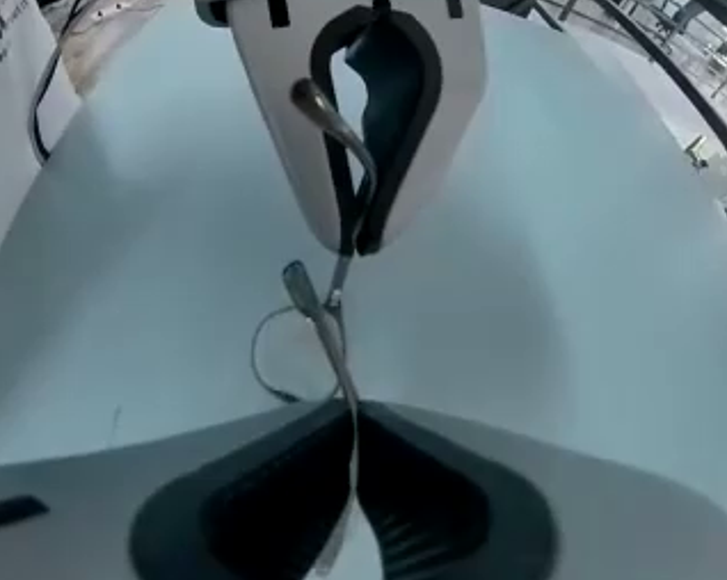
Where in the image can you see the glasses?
(302,316)

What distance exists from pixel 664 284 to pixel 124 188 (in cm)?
50.0

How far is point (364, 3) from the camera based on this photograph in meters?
0.10

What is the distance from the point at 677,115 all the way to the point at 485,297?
4665 millimetres

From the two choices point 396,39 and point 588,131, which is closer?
point 396,39

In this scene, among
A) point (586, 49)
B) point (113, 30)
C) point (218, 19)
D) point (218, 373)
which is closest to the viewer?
point (218, 19)

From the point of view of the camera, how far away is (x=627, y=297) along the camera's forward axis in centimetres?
27.5

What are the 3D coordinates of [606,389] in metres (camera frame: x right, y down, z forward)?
(0.187, 0.082, 0.236)

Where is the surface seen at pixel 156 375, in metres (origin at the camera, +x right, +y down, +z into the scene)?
(-0.118, 0.052, 0.183)

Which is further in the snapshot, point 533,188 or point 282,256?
point 533,188

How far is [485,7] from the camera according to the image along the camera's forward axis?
1.611 feet

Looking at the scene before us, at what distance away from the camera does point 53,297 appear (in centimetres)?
18.3

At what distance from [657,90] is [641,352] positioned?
4531mm

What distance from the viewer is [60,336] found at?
177 mm

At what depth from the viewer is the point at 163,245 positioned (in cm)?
21.2

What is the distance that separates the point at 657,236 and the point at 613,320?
0.16 m

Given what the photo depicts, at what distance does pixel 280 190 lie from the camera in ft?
0.81

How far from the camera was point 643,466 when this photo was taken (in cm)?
21.6
